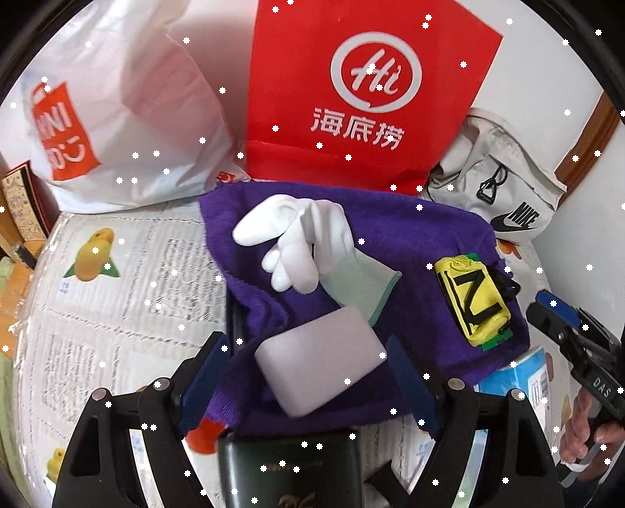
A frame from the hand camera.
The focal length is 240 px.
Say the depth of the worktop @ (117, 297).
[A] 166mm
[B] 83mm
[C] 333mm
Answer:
[A] 166mm
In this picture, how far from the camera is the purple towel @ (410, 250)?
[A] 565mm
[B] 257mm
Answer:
[B] 257mm
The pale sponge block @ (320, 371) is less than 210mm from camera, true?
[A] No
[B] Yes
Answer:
[B] Yes
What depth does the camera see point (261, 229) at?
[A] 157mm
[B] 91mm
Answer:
[A] 157mm
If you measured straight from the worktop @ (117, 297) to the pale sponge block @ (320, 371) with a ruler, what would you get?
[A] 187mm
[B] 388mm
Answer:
[A] 187mm
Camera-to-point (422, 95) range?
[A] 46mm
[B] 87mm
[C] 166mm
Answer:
[C] 166mm
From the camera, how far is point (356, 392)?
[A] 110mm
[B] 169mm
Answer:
[B] 169mm
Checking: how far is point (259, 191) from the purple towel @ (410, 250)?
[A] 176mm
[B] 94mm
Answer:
[A] 176mm
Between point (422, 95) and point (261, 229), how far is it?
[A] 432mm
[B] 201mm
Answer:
[B] 201mm
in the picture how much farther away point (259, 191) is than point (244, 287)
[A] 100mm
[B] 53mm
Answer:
[B] 53mm
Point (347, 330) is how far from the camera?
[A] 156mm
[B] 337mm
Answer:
[A] 156mm
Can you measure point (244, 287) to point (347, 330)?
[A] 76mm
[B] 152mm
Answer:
[A] 76mm
